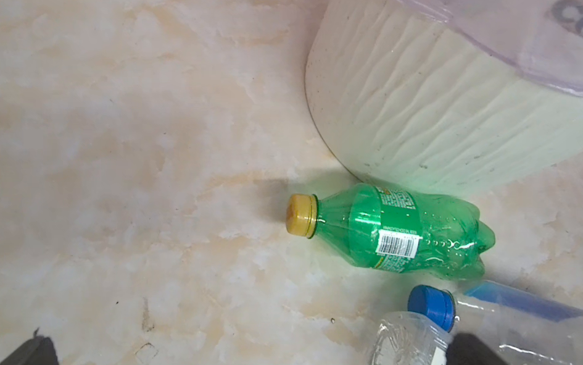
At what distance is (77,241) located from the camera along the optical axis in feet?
1.01

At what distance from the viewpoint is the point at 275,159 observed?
38.1 cm

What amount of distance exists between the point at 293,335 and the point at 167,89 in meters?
0.22

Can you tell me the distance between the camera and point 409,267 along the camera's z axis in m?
0.34

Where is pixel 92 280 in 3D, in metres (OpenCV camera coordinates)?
(-0.148, 0.067, 0.304)

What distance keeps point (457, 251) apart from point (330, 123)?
137 mm

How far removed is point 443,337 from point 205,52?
29.8cm

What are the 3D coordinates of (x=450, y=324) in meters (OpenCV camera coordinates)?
(0.115, 0.095, 0.337)

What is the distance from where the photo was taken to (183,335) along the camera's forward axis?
313mm

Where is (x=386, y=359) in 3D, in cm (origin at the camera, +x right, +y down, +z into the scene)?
(6.5, 11.4, 32.0)

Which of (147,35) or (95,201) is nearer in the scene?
(95,201)

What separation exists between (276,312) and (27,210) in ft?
0.68

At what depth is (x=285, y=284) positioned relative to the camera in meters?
0.35

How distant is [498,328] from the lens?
33.8cm

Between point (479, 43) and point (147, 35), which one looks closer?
point (479, 43)

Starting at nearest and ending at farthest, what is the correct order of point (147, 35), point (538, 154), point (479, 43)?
point (479, 43), point (538, 154), point (147, 35)

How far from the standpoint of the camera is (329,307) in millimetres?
352

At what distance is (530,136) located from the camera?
0.867 ft

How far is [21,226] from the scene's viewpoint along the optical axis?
0.30m

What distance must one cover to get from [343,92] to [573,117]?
15.1 centimetres

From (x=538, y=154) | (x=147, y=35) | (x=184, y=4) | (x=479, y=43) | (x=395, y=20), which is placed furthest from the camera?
(x=184, y=4)

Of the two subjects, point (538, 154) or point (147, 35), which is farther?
point (147, 35)

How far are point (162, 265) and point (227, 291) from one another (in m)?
0.05
